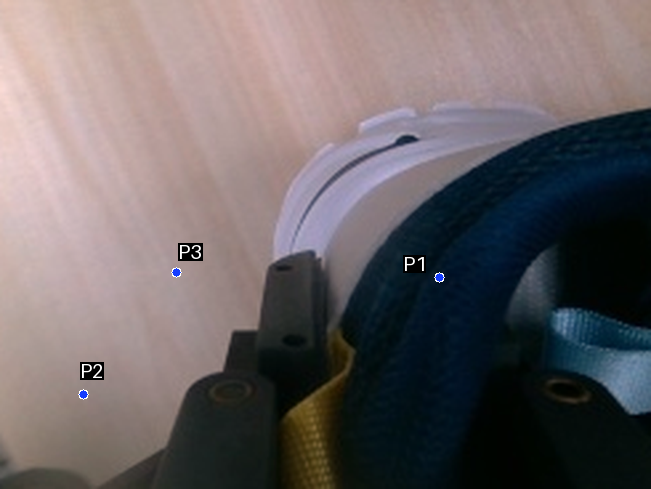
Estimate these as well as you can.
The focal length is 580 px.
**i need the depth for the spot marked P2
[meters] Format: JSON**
{"value_m": 0.192}

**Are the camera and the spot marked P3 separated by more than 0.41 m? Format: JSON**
{"value": false}

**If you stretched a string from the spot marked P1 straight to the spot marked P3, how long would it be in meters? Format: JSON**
{"value_m": 0.124}

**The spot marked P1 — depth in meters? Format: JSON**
{"value_m": 0.078}

